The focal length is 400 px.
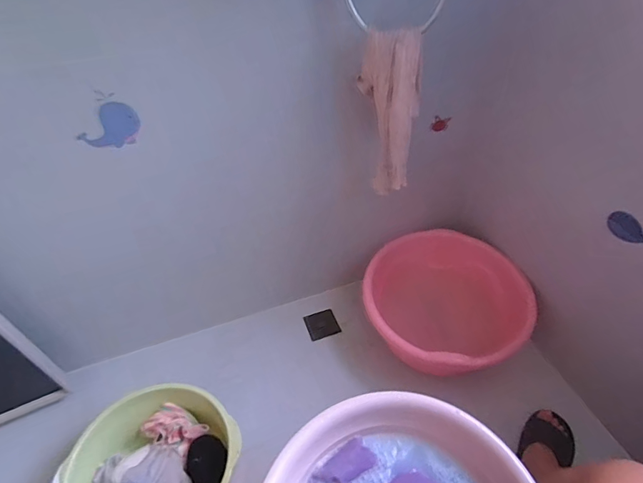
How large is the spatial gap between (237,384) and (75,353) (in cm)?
41.8

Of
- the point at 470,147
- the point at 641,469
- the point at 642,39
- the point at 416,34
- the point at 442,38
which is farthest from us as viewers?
the point at 470,147

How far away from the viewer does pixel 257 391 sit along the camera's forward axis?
1.115 m

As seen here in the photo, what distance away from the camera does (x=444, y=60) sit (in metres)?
1.216

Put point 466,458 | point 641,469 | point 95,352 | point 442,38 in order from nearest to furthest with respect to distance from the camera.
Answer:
1. point 641,469
2. point 466,458
3. point 95,352
4. point 442,38

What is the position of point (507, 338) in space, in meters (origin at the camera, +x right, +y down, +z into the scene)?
(0.533, 0.276, 1.106)

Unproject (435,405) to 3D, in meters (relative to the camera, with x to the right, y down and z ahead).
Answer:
(0.187, 0.268, 0.635)

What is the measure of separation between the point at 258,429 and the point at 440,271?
2.237 ft

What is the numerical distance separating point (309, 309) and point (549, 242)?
76.7cm

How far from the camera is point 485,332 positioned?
3.686 ft

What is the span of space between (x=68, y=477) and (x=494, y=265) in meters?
1.177

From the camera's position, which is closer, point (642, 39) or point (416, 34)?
point (416, 34)

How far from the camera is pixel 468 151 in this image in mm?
1318

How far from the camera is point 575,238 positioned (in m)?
1.089

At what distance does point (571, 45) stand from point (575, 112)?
16.9cm

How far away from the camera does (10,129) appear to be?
31.63 inches

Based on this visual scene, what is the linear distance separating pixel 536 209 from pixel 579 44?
46.0 cm

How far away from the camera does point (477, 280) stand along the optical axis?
45.76 inches

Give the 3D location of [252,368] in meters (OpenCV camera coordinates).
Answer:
(-0.194, 0.361, 1.134)

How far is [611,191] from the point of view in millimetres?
1011

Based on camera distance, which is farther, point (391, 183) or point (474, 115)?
point (474, 115)

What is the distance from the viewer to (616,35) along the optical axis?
0.905m

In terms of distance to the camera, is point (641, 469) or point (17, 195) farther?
point (17, 195)
